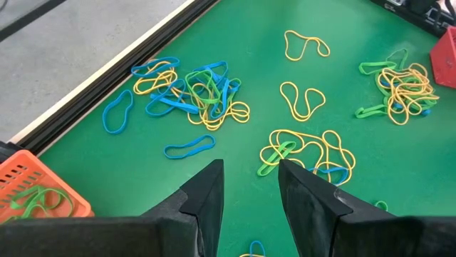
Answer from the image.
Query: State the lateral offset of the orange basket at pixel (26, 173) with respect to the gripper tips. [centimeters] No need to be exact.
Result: left by 26
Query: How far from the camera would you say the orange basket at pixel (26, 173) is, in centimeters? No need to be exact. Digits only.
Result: 28
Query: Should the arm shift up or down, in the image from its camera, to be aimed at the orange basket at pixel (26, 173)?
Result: down
